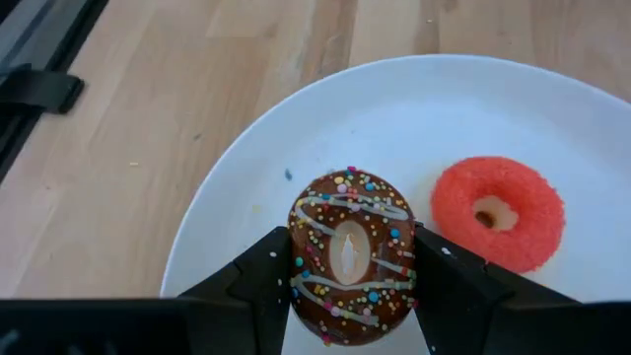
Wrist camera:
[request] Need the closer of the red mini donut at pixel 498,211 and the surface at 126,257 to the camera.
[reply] red mini donut at pixel 498,211
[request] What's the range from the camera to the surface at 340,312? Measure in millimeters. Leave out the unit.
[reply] 86
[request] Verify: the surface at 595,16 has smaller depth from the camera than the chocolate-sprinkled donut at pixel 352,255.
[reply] nope
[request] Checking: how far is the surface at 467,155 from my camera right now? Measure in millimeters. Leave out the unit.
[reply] 129
